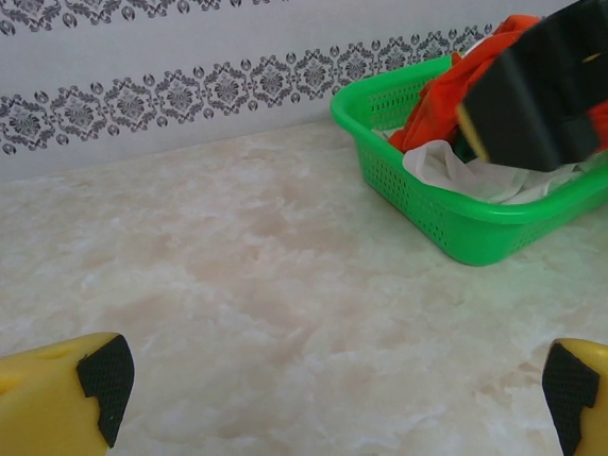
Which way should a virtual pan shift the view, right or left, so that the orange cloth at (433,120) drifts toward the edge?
left
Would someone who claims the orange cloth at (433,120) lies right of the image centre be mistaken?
no
